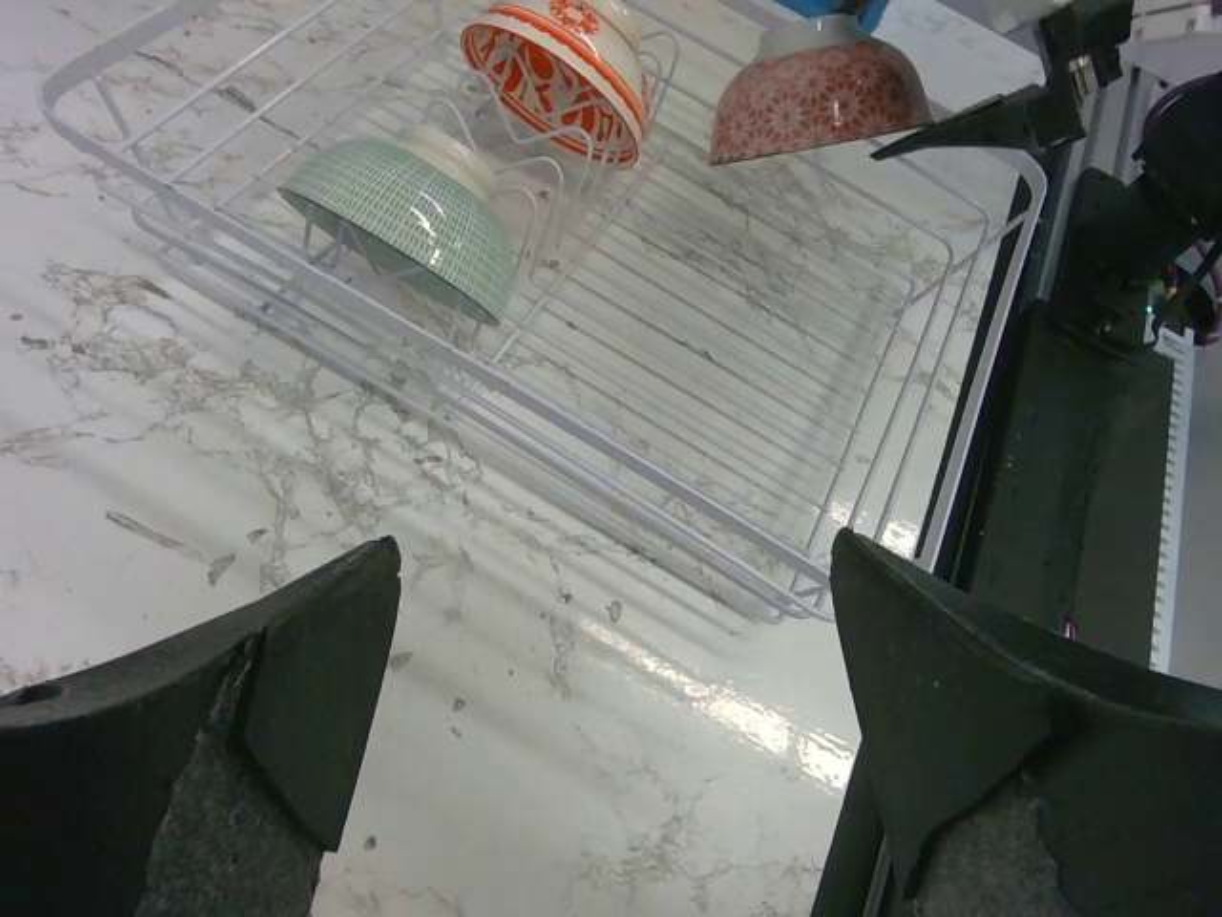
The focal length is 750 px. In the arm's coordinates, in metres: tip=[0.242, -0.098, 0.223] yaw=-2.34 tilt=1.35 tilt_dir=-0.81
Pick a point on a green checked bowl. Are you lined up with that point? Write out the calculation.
Green checked bowl: at (413, 205)
Where the gripper would land if lowered straight down: (535, 716)
Error right in the picture ≈ -0.067 m
Error up in the picture ≈ 0.177 m
Picture right, in the arm's axes = (cos(yaw), sin(yaw)) = (cos(-2.34), sin(-2.34)) = (-0.696, -0.718)
Picture up, in the arm's axes = (-sin(yaw), cos(yaw)) = (0.718, -0.696)
Move = error right × picture right + error up × picture up = -0.067 × (-0.696, -0.718) + 0.177 × (0.718, -0.696) = (0.174, -0.075) m
New position = tip + move = (0.242, -0.098) + (0.174, -0.075) = (0.416, -0.173) m
Distance to move = √(0.174² + (-0.075)²) = 0.189 m
Lined up (within 0.02 m)? 0.189 ≥ 0.02, so no
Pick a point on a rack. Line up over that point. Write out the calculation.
Rack: at (718, 371)
Where the gripper would land if lowered straight down: (535, 716)
Error right in the picture ≈ 0.100 m
Error up in the picture ≈ 0.201 m
Picture right, in the arm's axes = (cos(yaw), sin(yaw)) = (cos(-2.34), sin(-2.34)) = (-0.696, -0.718)
Picture up, in the arm's axes = (-sin(yaw), cos(yaw)) = (0.718, -0.696)
Move = error right × picture right + error up × picture up = 0.100 × (-0.696, -0.718) + 0.201 × (0.718, -0.696) = (0.075, -0.212) m
New position = tip + move = (0.242, -0.098) + (0.075, -0.212) = (0.317, -0.310) m
Distance to move = √(0.075² + (-0.212)²) = 0.225 m
Lined up already (within 0.02 m)? 0.225 ≥ 0.02, so no
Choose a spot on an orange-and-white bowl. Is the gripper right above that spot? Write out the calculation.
Orange-and-white bowl: at (562, 58)
Where the gripper would land if lowered straight down: (535, 716)
Error right in the picture ≈ -0.012 m (measured in the arm's xy plane; from this camera angle, the point appears right of the landing spot)
Error up in the picture ≈ 0.288 m
Picture right, in the arm's axes = (cos(yaw), sin(yaw)) = (cos(-2.34), sin(-2.34)) = (-0.696, -0.718)
Picture up, in the arm's axes = (-sin(yaw), cos(yaw)) = (0.718, -0.696)
Move = error right × picture right + error up × picture up = -0.012 × (-0.696, -0.718) + 0.288 × (0.718, -0.696) = (0.215, -0.192) m
New position = tip + move = (0.242, -0.098) + (0.215, -0.192) = (0.457, -0.290) m
Distance to move = √(0.215² + (-0.192)²) = 0.288 m
Lined up (within 0.02 m)? 0.288 ≥ 0.02, so no
